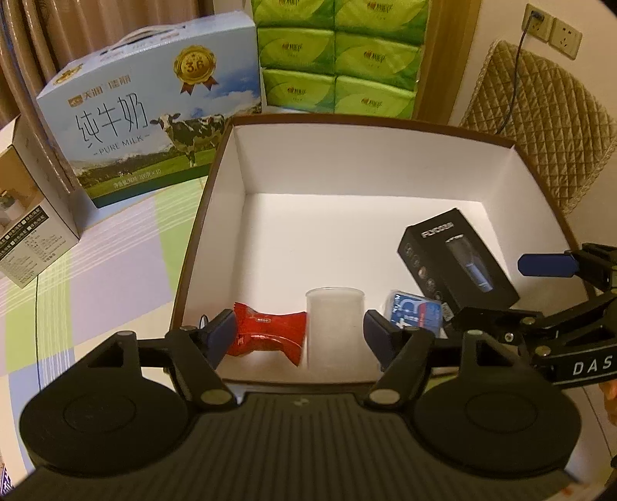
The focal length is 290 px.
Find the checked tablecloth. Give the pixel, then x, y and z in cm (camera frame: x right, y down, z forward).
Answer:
[116,261], at (-22.8, 2.0, 30.3)

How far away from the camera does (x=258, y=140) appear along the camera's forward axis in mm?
291

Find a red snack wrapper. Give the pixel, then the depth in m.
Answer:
[270,335], 0.233 m

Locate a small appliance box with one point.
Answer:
(27, 215)

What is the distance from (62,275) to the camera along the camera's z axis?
0.287 metres

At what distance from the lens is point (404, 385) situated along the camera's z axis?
6.4 centimetres

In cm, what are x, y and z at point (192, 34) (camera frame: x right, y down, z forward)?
(-11.6, -22.6, 22.9)

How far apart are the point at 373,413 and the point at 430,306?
0.706 ft

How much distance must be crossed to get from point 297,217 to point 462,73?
775 mm

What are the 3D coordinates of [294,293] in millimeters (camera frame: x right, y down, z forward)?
(-7, 47, 286)

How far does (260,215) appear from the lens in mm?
341

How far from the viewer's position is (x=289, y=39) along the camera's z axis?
1.200ft

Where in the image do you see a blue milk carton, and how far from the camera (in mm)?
(154, 115), 282 mm

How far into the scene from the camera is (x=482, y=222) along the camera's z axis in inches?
13.33

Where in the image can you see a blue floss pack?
(414, 314)

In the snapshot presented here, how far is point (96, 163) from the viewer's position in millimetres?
295

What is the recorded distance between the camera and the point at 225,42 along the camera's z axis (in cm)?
24.2

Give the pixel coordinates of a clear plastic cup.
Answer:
(335, 328)

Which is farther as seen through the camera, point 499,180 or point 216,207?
point 499,180

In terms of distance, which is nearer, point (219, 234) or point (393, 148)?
point (219, 234)

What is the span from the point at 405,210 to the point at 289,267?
6.56 inches

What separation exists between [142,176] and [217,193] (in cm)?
18.8

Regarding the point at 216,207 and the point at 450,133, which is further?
the point at 450,133
